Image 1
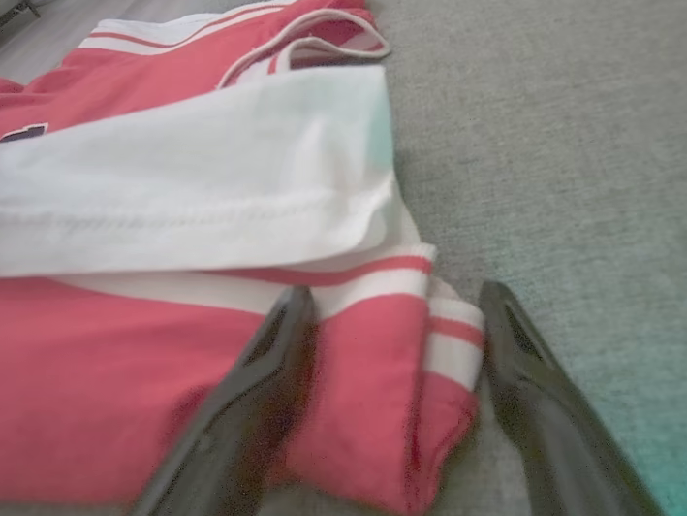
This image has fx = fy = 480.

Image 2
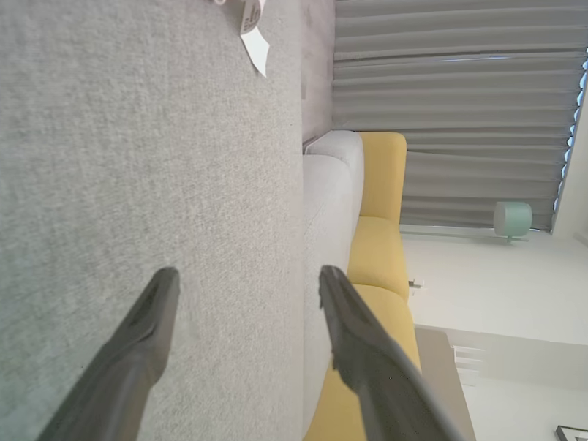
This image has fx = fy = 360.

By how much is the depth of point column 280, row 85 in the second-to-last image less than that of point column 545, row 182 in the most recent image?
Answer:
132.2 inches
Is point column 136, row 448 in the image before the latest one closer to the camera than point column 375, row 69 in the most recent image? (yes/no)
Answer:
yes
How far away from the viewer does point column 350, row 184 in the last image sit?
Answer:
61.4 inches
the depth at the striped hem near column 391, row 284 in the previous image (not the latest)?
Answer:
3.7 inches
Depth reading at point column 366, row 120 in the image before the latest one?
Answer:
4.6 inches
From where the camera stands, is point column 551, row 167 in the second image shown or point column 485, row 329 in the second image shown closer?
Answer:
point column 485, row 329 in the second image shown
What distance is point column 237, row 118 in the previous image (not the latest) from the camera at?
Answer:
4.9 inches
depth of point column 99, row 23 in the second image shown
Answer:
4.0 inches
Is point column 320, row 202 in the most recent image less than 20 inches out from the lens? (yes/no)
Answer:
no
